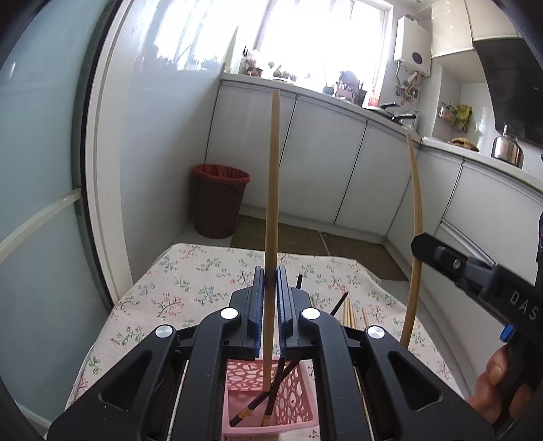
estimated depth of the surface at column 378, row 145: 1.006 meters
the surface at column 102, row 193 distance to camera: 0.209 meters
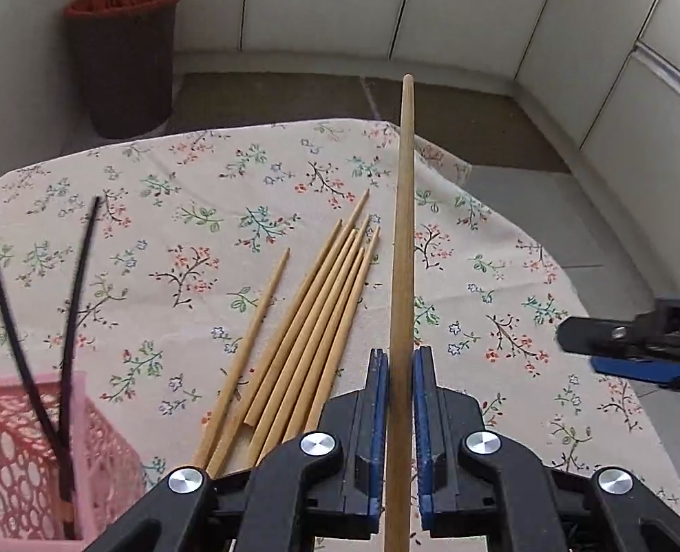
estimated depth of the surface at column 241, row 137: 0.401 meters
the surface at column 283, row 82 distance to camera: 1.023 meters
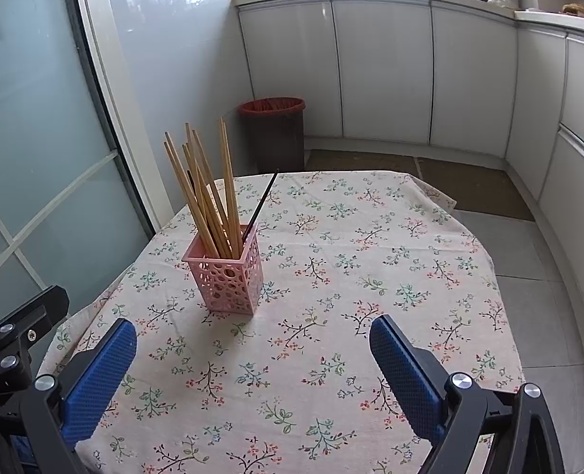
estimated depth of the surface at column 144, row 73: 0.582 meters
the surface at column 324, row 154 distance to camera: 1.309 meters
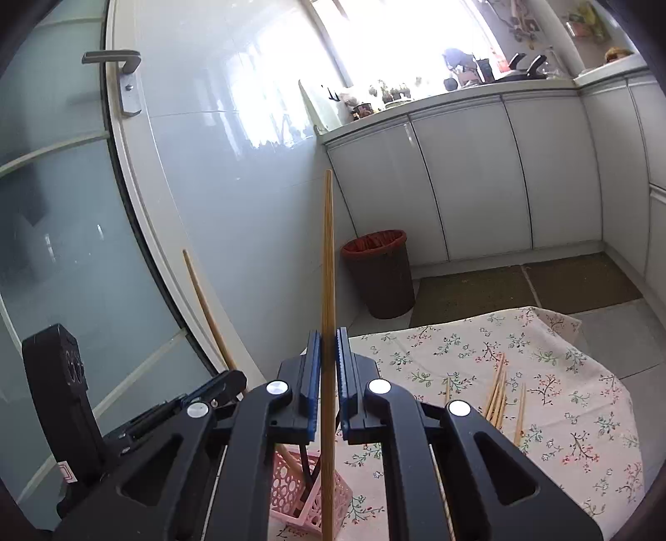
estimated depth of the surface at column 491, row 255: 0.948 meters
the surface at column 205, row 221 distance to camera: 0.542 meters
